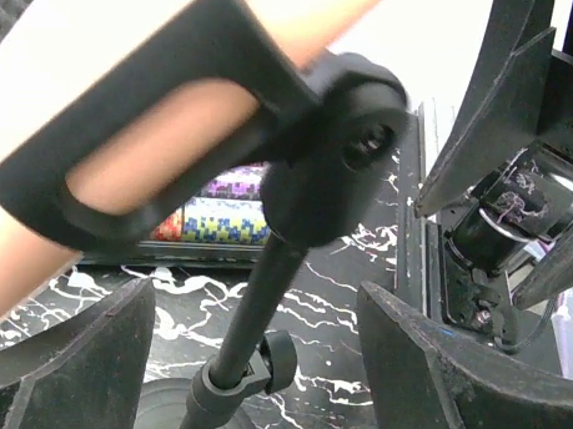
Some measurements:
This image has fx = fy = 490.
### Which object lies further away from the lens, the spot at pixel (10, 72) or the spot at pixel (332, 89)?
The spot at pixel (332, 89).

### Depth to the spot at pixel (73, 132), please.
Roughly 6.3 centimeters.

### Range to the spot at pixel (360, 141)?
Roughly 9.5 centimeters.

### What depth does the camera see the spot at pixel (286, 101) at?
Roughly 6.9 centimeters.

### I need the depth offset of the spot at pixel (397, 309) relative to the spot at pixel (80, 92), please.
Roughly 5.3 centimeters.

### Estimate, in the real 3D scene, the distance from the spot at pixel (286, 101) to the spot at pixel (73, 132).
Roughly 2.9 centimeters.

